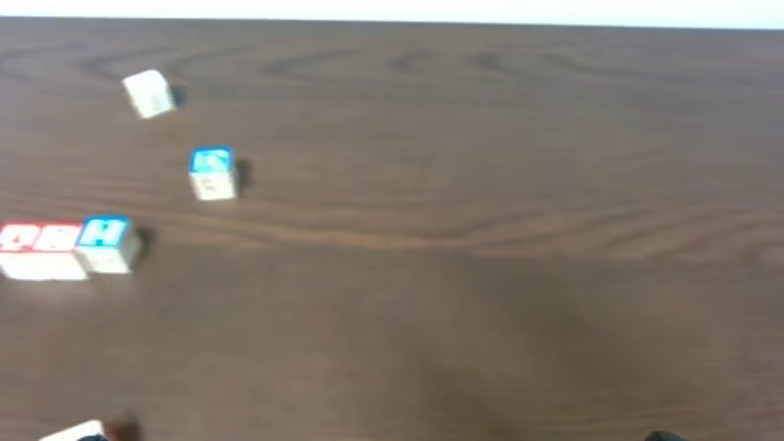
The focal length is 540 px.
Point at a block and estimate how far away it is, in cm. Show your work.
Position in the image: (213, 177)
Edge pixels: (212, 147), (212, 200)
Apparent span = 200 - 147 = 53 px
Physical span ≈ 4.2 cm
Depth = focal length × physical span / apparent span = 540 × 4.2 / 53 = 42.8 cm
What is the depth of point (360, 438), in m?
0.33
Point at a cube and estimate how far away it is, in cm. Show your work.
Position in the image: (30, 255)
Edge pixels: (36, 223), (36, 279)
Apparent span = 279 - 223 = 56 px
Physical span ≈ 4.1 cm
Depth = focal length × physical span / apparent span = 540 × 4.1 / 56 = 39.5 cm
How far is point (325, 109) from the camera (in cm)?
51.8
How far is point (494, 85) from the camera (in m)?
0.54
